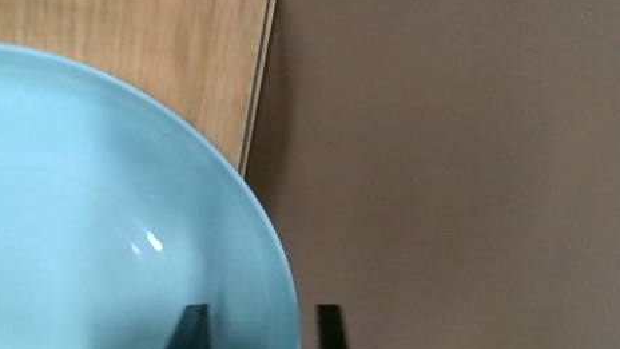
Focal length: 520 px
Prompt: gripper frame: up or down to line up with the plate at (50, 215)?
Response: up

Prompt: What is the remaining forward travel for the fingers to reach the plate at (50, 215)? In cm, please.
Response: 0.9 cm

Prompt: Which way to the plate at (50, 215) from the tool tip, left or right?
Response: left

